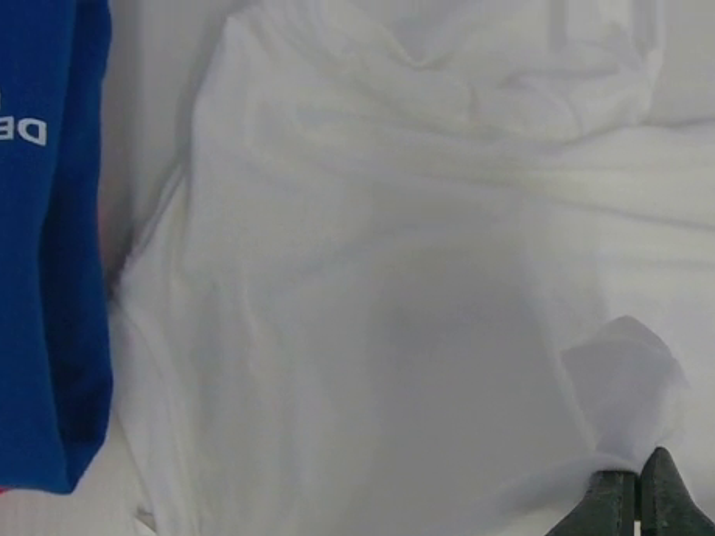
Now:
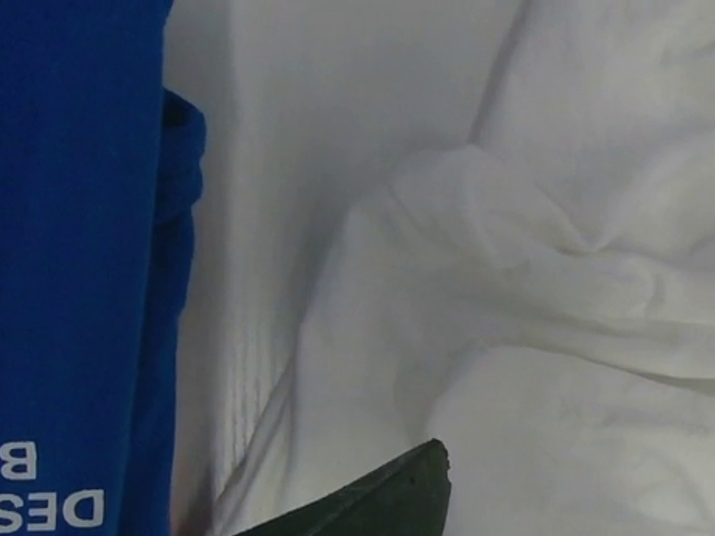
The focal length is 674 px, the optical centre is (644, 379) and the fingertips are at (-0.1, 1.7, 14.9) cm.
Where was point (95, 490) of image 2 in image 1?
[40, 120]
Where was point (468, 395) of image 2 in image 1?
[331, 165]
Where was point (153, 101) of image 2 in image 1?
out of view
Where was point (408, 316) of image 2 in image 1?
[278, 99]
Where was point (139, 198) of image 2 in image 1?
out of view
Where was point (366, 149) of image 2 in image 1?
out of view
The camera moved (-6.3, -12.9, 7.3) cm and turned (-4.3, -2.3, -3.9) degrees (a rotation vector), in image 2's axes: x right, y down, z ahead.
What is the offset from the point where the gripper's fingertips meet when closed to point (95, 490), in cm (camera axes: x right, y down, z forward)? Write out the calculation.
Match in image 1: (40, 120)
Lens distortion: small
Corrected for the turn = (40, 120) rotated by (4.3, 2.3, 3.9) degrees = (88, 30)
Shift in y = 30 - 490 = -460 px
Pixels from centre = 30 - 379 = -349 px
Depth = (focal length * move down - pixels from centre * move ahead) / shift = (674 * (-12.9) - (-349) * 7.3) / (-460) = (-8694.6 - (-2547.7)) / (-460) = -6146.9 / (-460) = 13.4 cm
Right of the camera: about -11.1 cm
Down from the camera: about 2.2 cm
From the fingertips = (right, down, depth) - fingertips = (-11.1, 2.2, 13.4) - (-0.1, 1.7, 14.9) = (-11.0, 0.5, -1.5) cm
Between the fingers? no
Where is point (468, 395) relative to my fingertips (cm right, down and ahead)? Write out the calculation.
Match in image 1: (331, 165)
Lens distortion: small
Corrected for the turn = (331, 165) rotated by (4.3, 2.3, 3.9) degrees = (372, 92)
Shift in y = 92 - 395 = -303 px
Pixels from centre = 92 - 379 = -287 px
Depth = (focal length * move down - pixels from centre * move ahead) / shift = (674 * (-12.9) - (-287) * 7.3) / (-303) = (-8694.6 - (-2095.1)) / (-303) = -6599.5 / (-303) = 21.8 cm
Right of the camera = (x - centre x) * depth / focal length = (468 - 644) * 21.8 / 674 = -5.7 cm
Down from the camera = (y - centre y) * depth / focal length = (395 - 379) * 21.8 / 674 = 0.5 cm
From the fingertips = (right, down, depth) - fingertips = (-5.7, 0.5, 21.8) - (-0.1, 1.7, 14.9) = (-5.6, -1.2, 6.9) cm
Between the fingers? no
